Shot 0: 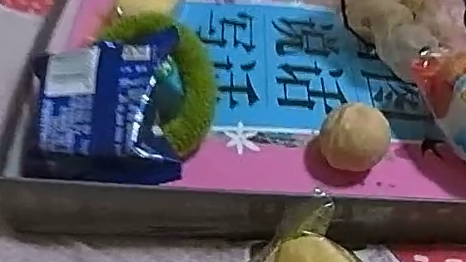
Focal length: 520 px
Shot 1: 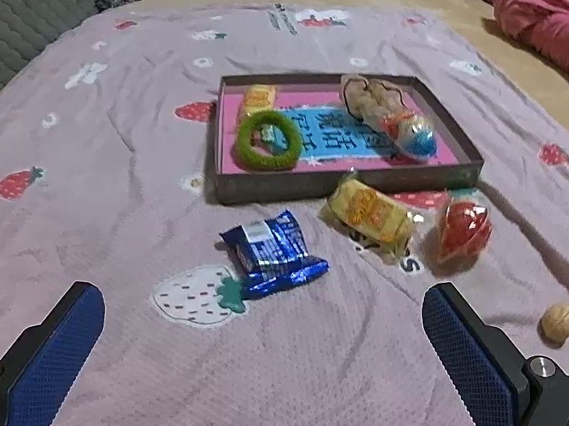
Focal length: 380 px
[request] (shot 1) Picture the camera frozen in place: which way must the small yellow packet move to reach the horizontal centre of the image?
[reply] Left.
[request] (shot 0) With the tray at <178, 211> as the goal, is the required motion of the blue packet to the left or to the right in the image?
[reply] Right.
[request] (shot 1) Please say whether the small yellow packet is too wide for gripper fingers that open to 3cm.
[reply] Yes.
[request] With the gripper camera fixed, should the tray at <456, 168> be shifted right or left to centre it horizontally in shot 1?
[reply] Left.
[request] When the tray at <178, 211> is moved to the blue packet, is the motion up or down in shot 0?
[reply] Up.
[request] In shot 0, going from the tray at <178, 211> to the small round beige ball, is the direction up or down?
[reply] Up.
